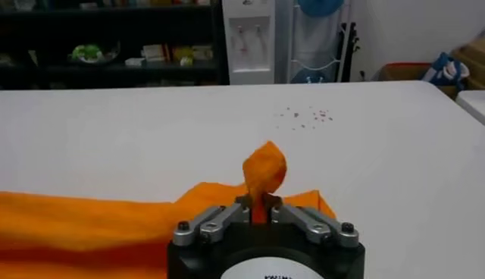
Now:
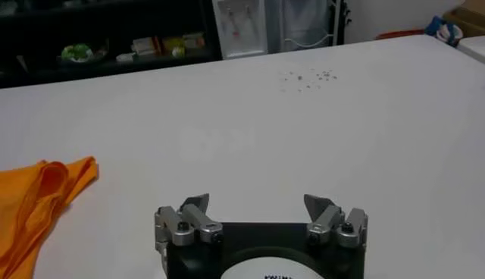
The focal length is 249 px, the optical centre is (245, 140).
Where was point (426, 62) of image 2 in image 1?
[424, 113]
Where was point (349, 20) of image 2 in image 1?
[358, 48]
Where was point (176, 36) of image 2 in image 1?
[185, 46]
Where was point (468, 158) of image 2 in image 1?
[454, 230]
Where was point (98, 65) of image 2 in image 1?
[108, 66]
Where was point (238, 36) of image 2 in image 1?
[246, 52]
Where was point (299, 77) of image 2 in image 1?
[296, 114]
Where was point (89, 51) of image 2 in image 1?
[99, 52]
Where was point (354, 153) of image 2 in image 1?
[340, 209]
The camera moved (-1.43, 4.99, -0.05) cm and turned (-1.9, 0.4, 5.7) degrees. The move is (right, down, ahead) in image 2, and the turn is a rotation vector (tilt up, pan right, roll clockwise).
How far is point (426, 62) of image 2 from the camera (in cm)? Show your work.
Match in image 1: (424, 113)
Lens distortion: small
Without the rotation = (424, 113) rotated by (1.9, -0.4, -5.7) degrees = (418, 87)
Shift in y = 87 - 62 = 25 px
Pixels from centre = 87 - 140 = -53 px
Depth = (focal length × move down - pixels from centre × move ahead) / shift = (249 × 4.99 - (-53) × (-0.05)) / 25 = (1242.51 - 2.65) / 25 = 1239.86 / 25 = 49.6 cm
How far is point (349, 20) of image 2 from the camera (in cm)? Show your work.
Match in image 1: (358, 48)
Lens distortion: small
Without the rotation = (358, 48) rotated by (1.9, -0.4, -5.7) degrees = (347, 28)
Shift in y = 28 - 20 = 8 px, too small to triangulate
Depth by eye ≈ 172.9 cm
